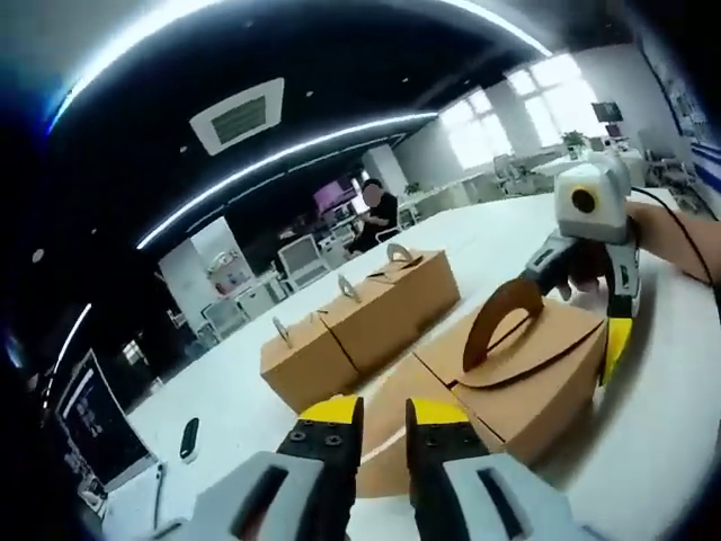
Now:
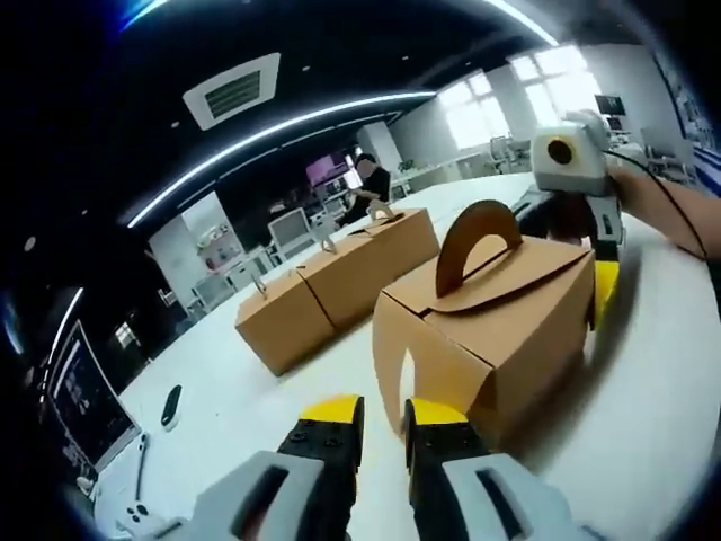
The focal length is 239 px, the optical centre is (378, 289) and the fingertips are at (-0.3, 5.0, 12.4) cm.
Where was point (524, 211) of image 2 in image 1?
[546, 259]
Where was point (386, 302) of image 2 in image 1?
[417, 367]
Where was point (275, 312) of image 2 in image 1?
[301, 361]
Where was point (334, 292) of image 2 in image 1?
[358, 339]
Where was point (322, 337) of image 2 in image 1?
[346, 381]
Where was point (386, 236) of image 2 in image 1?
[406, 280]
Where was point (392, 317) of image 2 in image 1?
[427, 381]
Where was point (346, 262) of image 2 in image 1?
[369, 310]
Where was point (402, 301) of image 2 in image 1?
[432, 368]
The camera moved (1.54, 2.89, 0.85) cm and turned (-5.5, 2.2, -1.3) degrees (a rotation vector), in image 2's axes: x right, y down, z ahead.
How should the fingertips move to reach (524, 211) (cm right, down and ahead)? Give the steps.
Match in image 1: (546, 259)
Lens distortion: too large to triangulate
Depth ≈ 18.2 cm
Right of the camera ≈ 13.5 cm
Down from the camera ≈ -7.2 cm
Offset = (right, down, depth) - fingertips = (13.5, -7.2, 18.2) - (-0.3, 5.0, 12.4) = (13.8, -12.2, 5.8) cm
Would closing now pinch that exact spot? no
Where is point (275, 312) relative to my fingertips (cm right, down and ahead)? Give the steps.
Match in image 1: (301, 361)
Lens distortion: too large to triangulate
Depth ≈ 24.3 cm
Right of the camera ≈ -11.2 cm
Down from the camera ≈ 2.6 cm
Offset = (right, down, depth) - fingertips = (-11.2, 2.6, 24.3) - (-0.3, 5.0, 12.4) = (-10.9, -2.4, 11.9) cm
Would closing now pinch that exact spot? no
